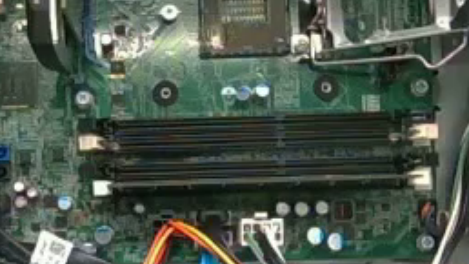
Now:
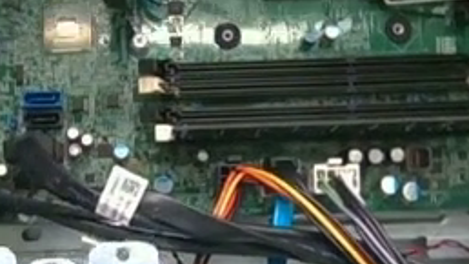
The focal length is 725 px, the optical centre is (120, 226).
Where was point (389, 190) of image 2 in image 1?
[315, 240]
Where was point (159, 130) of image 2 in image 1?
[96, 185]
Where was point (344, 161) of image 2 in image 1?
[270, 214]
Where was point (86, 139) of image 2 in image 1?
[31, 191]
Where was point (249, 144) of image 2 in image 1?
[185, 196]
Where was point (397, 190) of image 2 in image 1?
[322, 240]
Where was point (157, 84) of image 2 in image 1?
[96, 142]
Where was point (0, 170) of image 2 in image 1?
out of view
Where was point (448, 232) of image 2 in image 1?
out of view
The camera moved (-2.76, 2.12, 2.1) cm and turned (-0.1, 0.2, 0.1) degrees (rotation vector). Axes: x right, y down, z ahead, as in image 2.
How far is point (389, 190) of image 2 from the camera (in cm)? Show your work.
Match in image 1: (315, 240)
Lens distortion: small
With the camera's turn undone = (315, 240) rotated by (0.1, -0.2, -0.1) degrees = (312, 238)
Parallax in x = 312 - 389 = -77 px
Pixels from centre = 312 - 120 = 192 px
Depth = (focal length * move right - pixels from centre * move ahead) / parallax = (725 * (-2.76) - 192 * 2.1) / (-77) = (-2001 - 403.2) / (-77) = -2404.2 / (-77) = 31.2 cm
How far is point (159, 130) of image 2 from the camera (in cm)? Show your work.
Match in image 1: (96, 185)
Lens distortion: small
With the camera's turn undone = (96, 185) rotated by (0.1, -0.2, -0.1) degrees = (93, 184)
Parallax in x = 93 - 159 = -66 px
Pixels from centre = 93 - 120 = -27 px
Depth = (focal length * move right - pixels from centre * move ahead) / parallax = (725 * (-2.76) - (-27) * 2.1) / (-66) = (-2001 - (-56.7)) / (-66) = -1944.3 / (-66) = 29.5 cm
